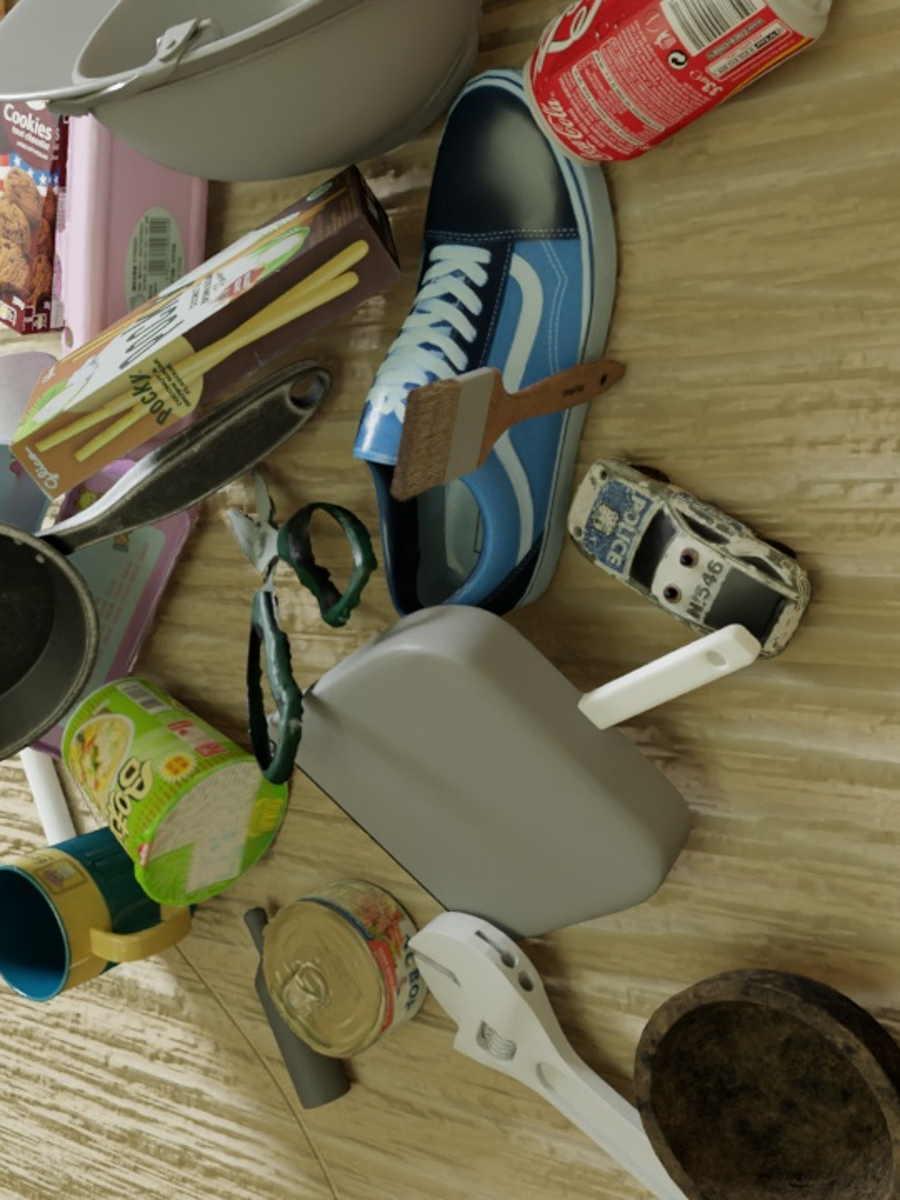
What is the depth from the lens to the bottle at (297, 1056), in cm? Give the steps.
Opposite edges: (250, 908), (329, 1104)
Physical span across the view: about 11.9 cm
Apparent span = sqrt((329 - 250)^2 + (1104 - 908)^2) = 211 px
Focal length: about 1530 px
Depth = focal length * physical span / apparent span = 1530 * 11.9 / 211 = 86.3 cm
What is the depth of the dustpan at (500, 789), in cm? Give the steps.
Opposite edges: (341, 662), (753, 662)
Physical span across the view: about 17.9 cm
Apparent span = 753 - 341 = 412 px
Depth = focal length * physical span / apparent span = 1530 * 17.9 / 412 = 66.5 cm
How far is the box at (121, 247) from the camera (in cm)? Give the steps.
Opposite edges: (88, 115), (75, 348)
Physical span across the view: about 12.4 cm
Apparent span = sqrt((88 - 75)^2 + (348 - 115)^2) = 233 px
Depth = focal length * physical span / apparent span = 1530 * 12.4 / 233 = 81.4 cm
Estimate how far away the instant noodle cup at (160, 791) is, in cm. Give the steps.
Opposite edges: (68, 718), (252, 866)
Physical span across the view: about 13.3 cm
Apparent span = sqrt((252 - 68)^2 + (866 - 718)^2) = 236 px
Depth = focal length * physical span / apparent span = 1530 * 13.3 / 236 = 86.2 cm
